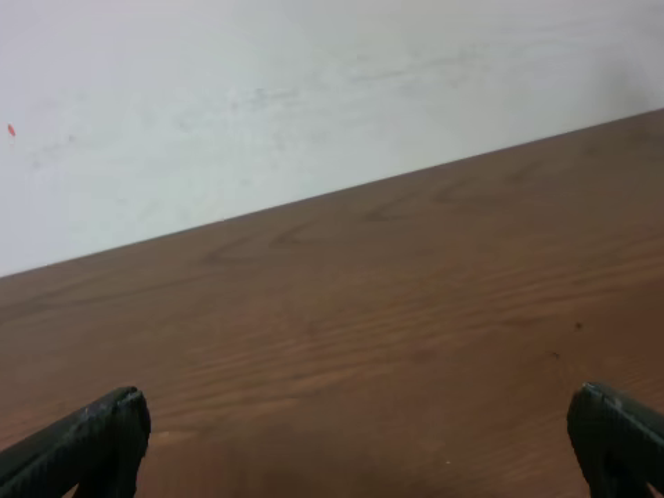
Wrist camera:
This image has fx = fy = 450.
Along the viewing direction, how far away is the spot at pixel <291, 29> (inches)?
20.5 inches

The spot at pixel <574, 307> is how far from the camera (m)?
0.348 metres

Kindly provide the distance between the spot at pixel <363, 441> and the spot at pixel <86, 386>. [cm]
23.8 centimetres

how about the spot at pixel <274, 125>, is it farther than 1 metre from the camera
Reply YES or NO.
NO

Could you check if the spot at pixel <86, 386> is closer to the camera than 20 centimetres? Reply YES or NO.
NO

